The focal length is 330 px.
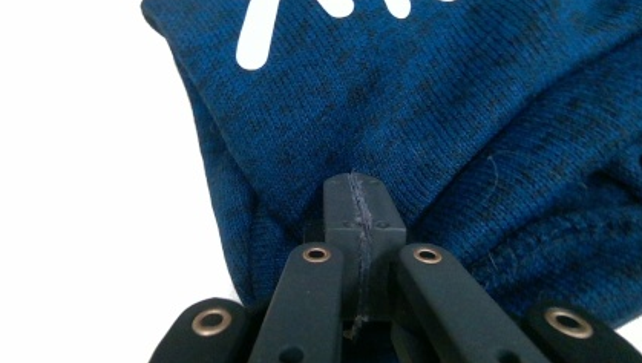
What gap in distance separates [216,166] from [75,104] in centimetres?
8.1

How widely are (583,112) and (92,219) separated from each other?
0.628 feet

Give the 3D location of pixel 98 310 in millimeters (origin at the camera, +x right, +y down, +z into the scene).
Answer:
(-83, 48, 124)

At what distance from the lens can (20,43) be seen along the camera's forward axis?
0.534 feet

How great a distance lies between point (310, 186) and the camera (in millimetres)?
122

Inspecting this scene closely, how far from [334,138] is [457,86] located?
0.051 metres

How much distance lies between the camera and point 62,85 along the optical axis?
156 millimetres

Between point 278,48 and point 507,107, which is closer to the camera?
point 507,107

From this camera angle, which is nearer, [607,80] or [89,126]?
[607,80]

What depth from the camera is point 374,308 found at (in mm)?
83

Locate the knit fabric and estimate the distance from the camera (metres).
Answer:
(425, 112), 0.124 metres

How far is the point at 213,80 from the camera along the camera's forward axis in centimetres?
13.3

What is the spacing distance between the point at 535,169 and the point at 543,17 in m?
0.076

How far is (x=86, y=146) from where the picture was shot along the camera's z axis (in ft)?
0.476

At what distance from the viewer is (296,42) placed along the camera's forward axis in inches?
5.43

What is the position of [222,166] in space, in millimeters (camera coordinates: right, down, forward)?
(-38, -6, 129)

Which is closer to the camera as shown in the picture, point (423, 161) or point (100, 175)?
point (423, 161)

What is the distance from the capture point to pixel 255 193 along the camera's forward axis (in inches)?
4.92
